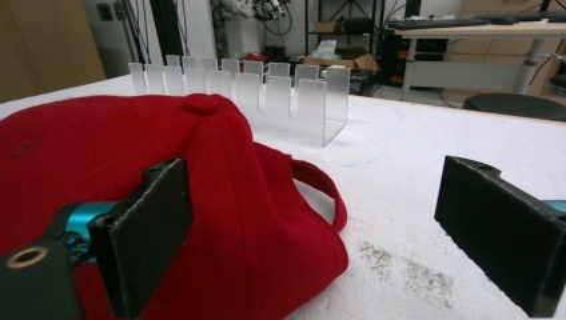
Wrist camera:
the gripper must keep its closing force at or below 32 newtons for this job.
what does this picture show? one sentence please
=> a robot gripper's view of a red cap on a white table, with a clear slotted rack behind it.
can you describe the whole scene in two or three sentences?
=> a red cap sits on a white tabletop between and around the black pads of a gripper, with a clear plastic rack with slots just behind it. there are some dark smudges on the table surface. the background looks like a workshop or lab, with shelves, boxes, another table and a round dark stool.
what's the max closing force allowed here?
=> the max closing force is 32 newtons.
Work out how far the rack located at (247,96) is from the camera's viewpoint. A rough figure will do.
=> 312 mm.
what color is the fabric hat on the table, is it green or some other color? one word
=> red
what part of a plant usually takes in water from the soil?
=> the roots
